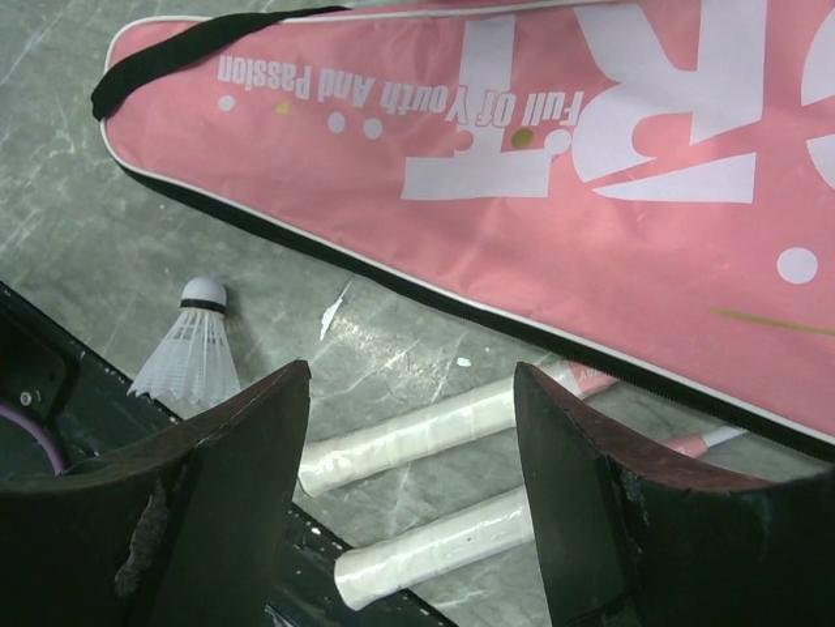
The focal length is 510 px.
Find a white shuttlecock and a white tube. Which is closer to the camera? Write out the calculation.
White shuttlecock: pixel (189, 366), depth ≈ 30.6 cm
White tube: pixel (497, 525), depth ≈ 26.3 cm
Compare the depths: 26.3 < 30.6
Closer to the camera: white tube
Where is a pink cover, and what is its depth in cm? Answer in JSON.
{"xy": [607, 173], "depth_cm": 24.3}
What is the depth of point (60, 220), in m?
0.38
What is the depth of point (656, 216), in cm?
23.4
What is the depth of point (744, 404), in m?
0.22
